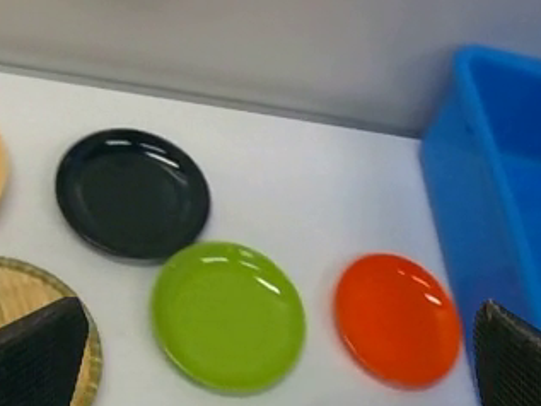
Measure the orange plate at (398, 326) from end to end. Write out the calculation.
Real size ≈ 14.7 cm
Endpoints: (347, 271), (448, 372)
Size in the image = √((448 − 347)² + (372 − 271)²) = 143 px
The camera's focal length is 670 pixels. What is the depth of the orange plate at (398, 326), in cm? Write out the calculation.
Distance = focal length × real size ÷ size in the image = 670 × 14.7 ÷ 143 = 68.9 cm
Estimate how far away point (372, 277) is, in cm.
72.0
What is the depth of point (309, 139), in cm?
80.0
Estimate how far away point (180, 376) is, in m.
0.58
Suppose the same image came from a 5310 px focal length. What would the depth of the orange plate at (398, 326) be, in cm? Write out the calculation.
Distance = focal length × real size ÷ size in the image = 5310 × 14.7 ÷ 143 = 545.9 cm
